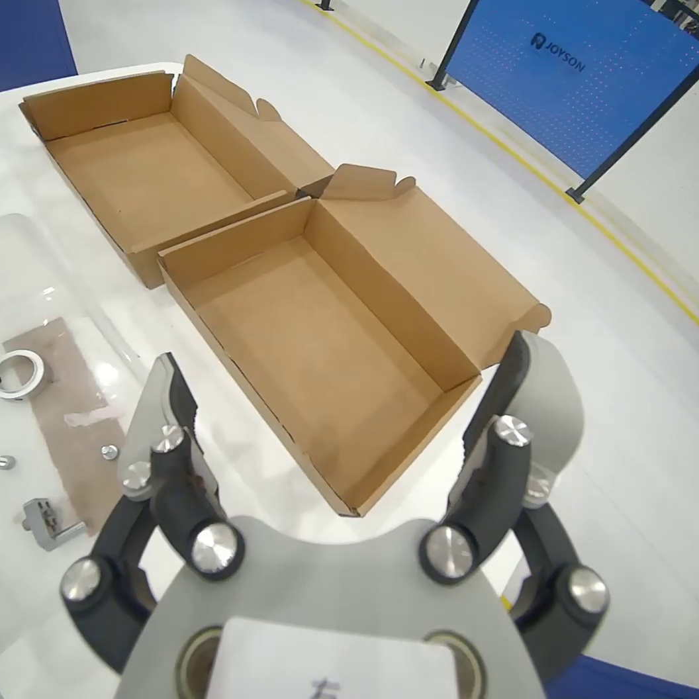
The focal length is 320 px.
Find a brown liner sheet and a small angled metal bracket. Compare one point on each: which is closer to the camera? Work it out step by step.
Brown liner sheet: at (81, 385), depth ≈ 30.5 cm
Small angled metal bracket: at (48, 523), depth ≈ 23.0 cm
Depths: 23.0 < 30.5
Closer: small angled metal bracket
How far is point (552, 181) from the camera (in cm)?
243.5
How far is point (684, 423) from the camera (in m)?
1.60
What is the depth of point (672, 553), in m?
1.23
